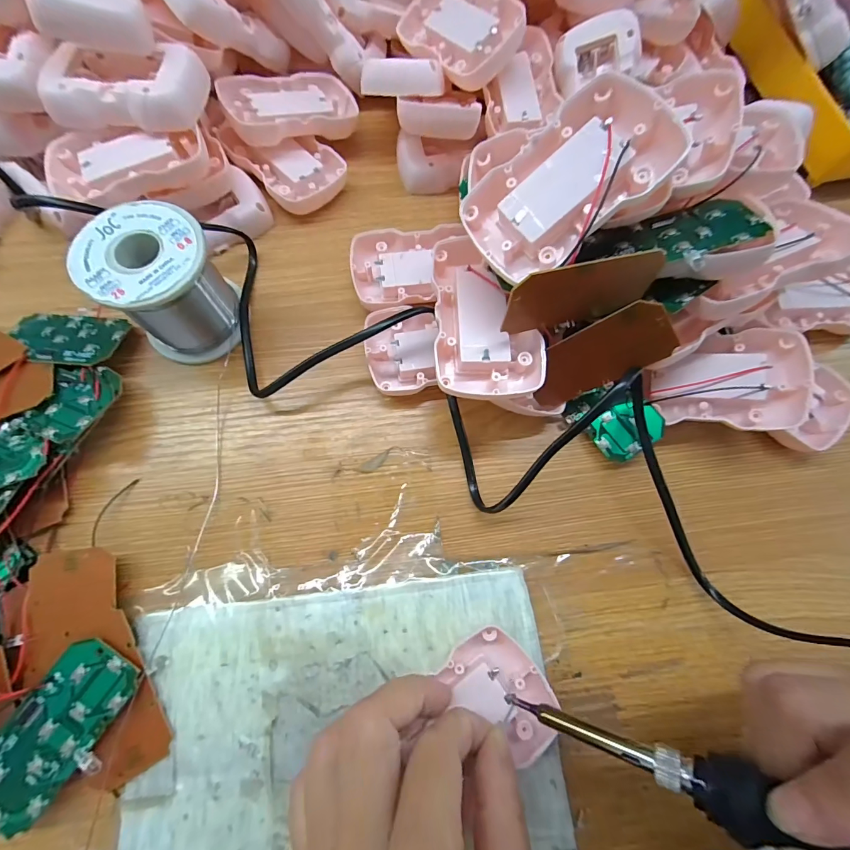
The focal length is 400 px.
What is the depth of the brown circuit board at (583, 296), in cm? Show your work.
Edges: (507, 304), (657, 277)
Physical size ≈ 7.1 cm
Size in pixels = √((657 - 507)² + (304 - 277)²) = 152 px
Distance = focal length × physical size / size in pixels = 400 × 7.1 / 152 = 18.7 cm
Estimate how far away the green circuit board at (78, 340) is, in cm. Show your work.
Edges: (9, 334), (123, 342)
Physical size ≈ 6.8 cm
Size in pixels = √((123 - 9)² + (342 - 334)²) = 114 px
Distance = focal length × physical size / size in pixels = 400 × 6.8 / 114 = 23.9 cm
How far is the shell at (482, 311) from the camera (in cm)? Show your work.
Edges: (466, 236), (466, 398)
Physical size ≈ 8.5 cm
Size in pixels = 398 - 236 = 162 px
Distance = focal length × physical size / size in pixels = 400 × 8.5 / 162 = 21.0 cm
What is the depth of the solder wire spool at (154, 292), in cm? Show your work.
Edges: (88, 222), (240, 340)
Physical size ≈ 10.8 cm
Size in pixels = √((240 - 88)² + (340 - 222)²) = 192 px
Distance = focal length × physical size / size in pixels = 400 × 10.8 / 192 = 22.5 cm
